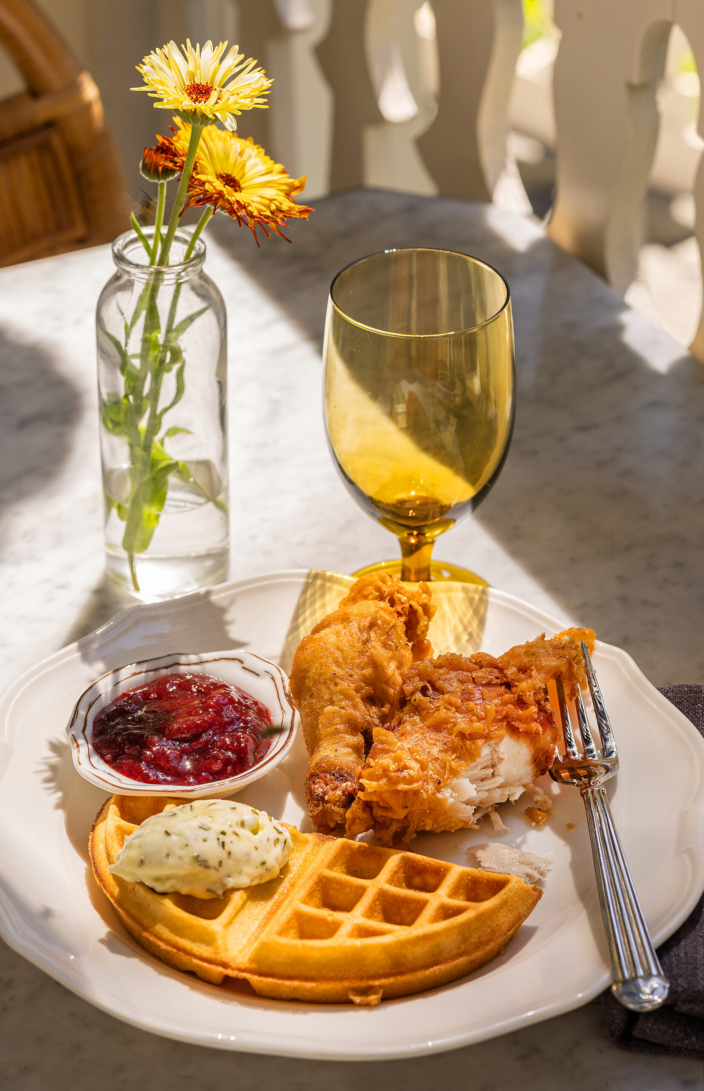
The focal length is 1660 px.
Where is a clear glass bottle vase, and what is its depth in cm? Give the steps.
Position in the image: (161, 421)
Edge pixels: (148, 228), (168, 595)
Size in the image = √((168 - 148)² + (595 - 228)²) = 368 px
True size ≈ 16.6 cm
Distance = focal length · true size / size in the image = 1660 · 16.6 / 368 = 74.9 cm
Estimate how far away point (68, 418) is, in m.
0.93
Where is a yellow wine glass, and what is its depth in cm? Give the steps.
Position in the image: (418, 393)
Edge pixels: (418, 249), (418, 576)
Size in the image = 576 - 249 = 327 px
True size ≈ 14.4 cm
Distance = focal length · true size / size in the image = 1660 · 14.4 / 327 = 73.1 cm
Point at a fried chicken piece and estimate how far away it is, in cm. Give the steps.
Position in the image: (355, 684)
Edge pixels: (312, 821), (390, 577)
Size in the image = √((390 - 312)² + (821 - 577)²) = 256 px
True size ≈ 10.6 cm
Distance = focal length · true size / size in the image = 1660 · 10.6 / 256 = 68.7 cm
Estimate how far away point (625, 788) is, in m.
0.67
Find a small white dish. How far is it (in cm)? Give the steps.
Position in the image: (180, 662)
Edge pixels: (71, 739), (291, 699)
Size in the image = √((291 - 71)² + (739 - 699)²) = 224 px
True size ≈ 9.3 cm
Distance = focal length · true size / size in the image = 1660 · 9.3 / 224 = 68.9 cm
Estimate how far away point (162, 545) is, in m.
0.79
